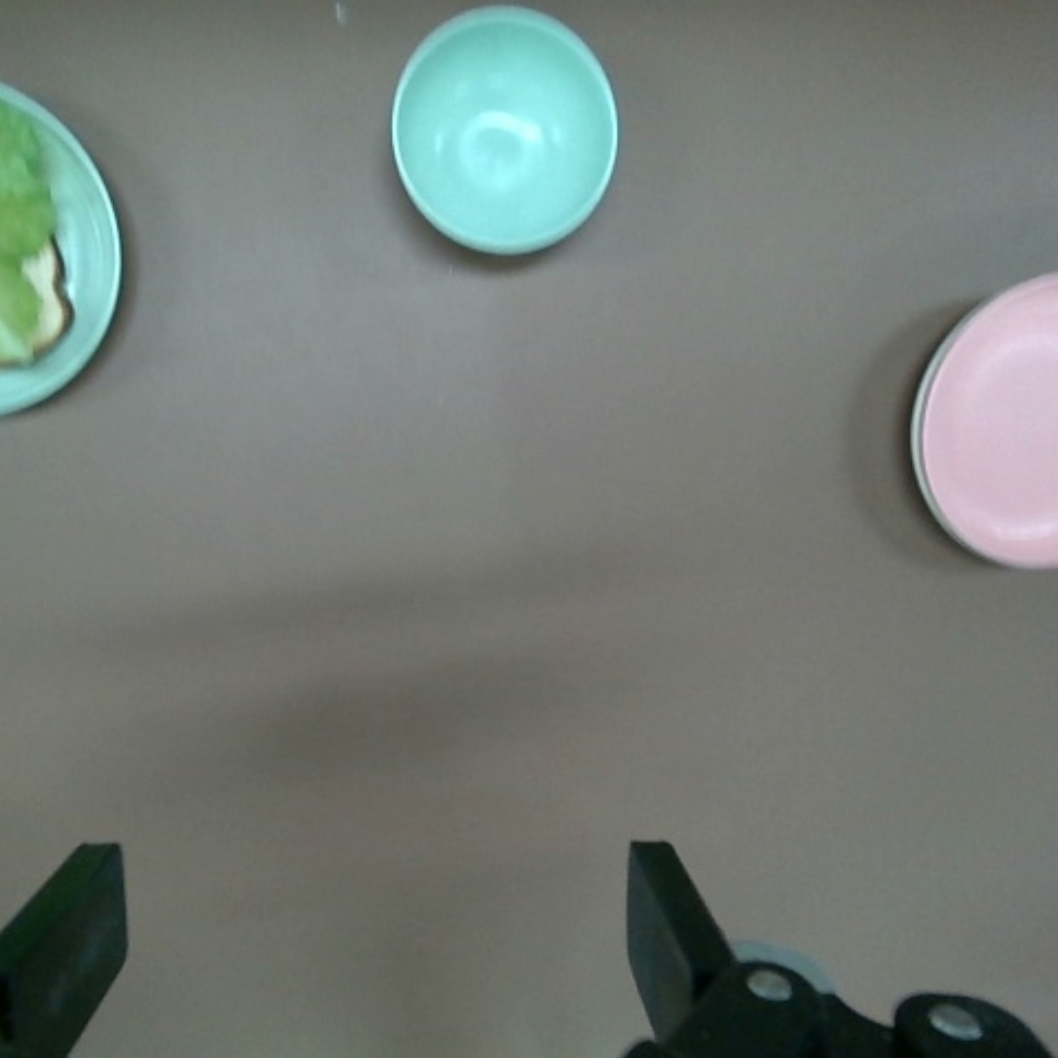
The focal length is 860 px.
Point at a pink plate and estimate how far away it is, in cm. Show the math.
Location: (1032, 422)
Endpoints: (1020, 283), (1020, 567)
Size in pixels = 567 − 283 = 284 px
Physical size ≈ 19.6 cm
Depth = focal length × physical size / size in pixels = 860 × 19.6 / 284 = 59.4 cm
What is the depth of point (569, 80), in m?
0.523
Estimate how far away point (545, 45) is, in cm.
51.4
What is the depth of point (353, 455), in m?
0.575
